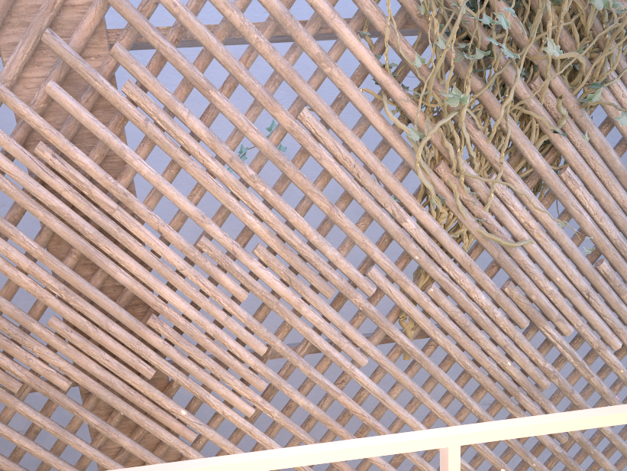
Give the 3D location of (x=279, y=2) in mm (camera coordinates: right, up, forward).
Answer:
(-82, 492, 1803)

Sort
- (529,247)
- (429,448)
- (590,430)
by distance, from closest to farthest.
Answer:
(429,448) → (529,247) → (590,430)

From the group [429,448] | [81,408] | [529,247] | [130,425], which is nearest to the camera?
[429,448]

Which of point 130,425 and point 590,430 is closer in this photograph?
point 130,425

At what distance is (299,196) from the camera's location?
3.29 meters

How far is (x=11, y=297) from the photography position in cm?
168

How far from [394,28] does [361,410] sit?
934 millimetres

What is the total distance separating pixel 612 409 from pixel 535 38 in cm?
168

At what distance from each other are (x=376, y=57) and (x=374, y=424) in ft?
3.03

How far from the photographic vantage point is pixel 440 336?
1.90 meters

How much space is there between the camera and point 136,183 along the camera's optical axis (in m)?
3.18

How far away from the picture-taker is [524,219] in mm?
1965

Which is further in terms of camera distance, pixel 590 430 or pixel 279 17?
pixel 590 430

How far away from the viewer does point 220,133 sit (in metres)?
3.24

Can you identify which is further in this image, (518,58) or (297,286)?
(518,58)

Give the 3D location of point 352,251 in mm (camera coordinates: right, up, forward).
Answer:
(190, -76, 3320)

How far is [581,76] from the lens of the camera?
6.53 feet

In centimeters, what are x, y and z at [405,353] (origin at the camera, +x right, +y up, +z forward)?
(28, -33, 191)

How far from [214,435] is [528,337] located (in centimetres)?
103

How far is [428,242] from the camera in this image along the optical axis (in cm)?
189

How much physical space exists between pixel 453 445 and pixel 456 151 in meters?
1.60

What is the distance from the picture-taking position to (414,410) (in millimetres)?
1942

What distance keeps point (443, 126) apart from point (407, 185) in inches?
56.6
